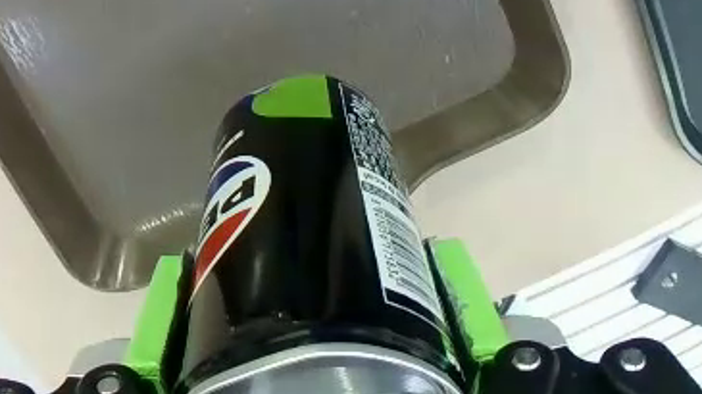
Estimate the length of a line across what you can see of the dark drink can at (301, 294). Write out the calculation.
Real span ≈ 4.2 cm
Endpoints: (191, 294), (437, 294)
Span in pixels = 437 − 191 = 246 px
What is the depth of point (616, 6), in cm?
33.6
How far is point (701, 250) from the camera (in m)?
0.553
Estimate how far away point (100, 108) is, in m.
0.361
